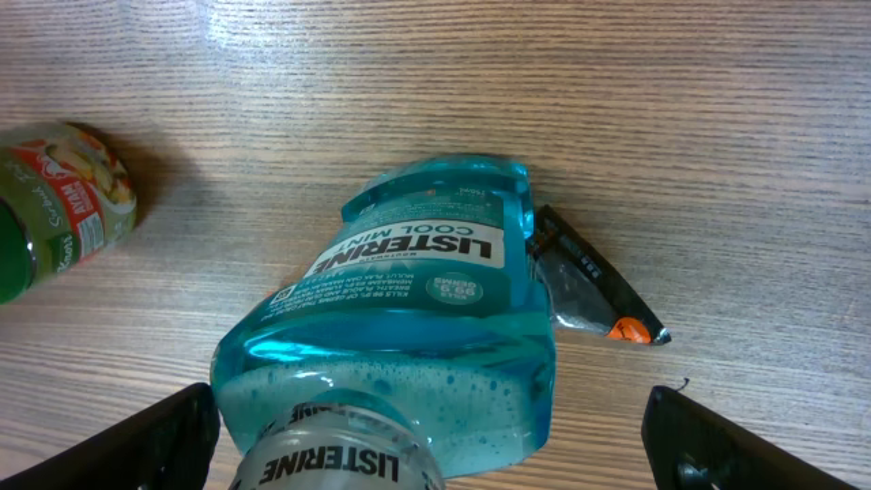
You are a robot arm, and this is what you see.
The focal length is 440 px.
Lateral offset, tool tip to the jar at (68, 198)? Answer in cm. 15 centimetres left
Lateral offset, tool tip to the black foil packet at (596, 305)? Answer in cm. 7 centimetres right
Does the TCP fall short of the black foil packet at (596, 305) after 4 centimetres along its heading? yep
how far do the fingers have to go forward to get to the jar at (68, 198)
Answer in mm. 103 millimetres
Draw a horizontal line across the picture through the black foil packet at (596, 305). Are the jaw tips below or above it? below
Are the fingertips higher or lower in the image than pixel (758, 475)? higher
